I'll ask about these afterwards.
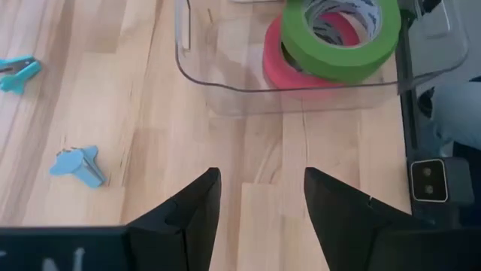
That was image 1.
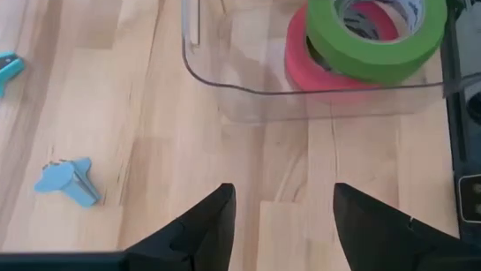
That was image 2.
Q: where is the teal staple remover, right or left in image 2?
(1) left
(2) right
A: 1
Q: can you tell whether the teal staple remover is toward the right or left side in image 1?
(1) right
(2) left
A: 2
